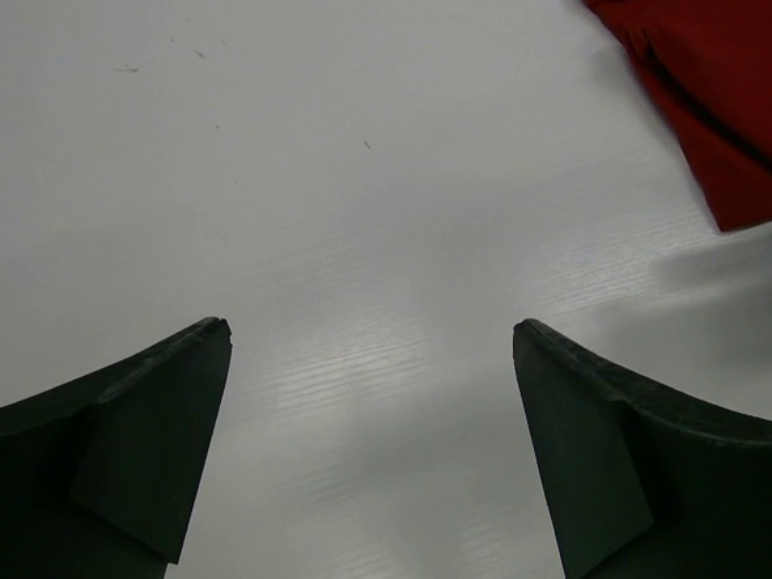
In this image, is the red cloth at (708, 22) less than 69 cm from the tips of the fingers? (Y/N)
Y
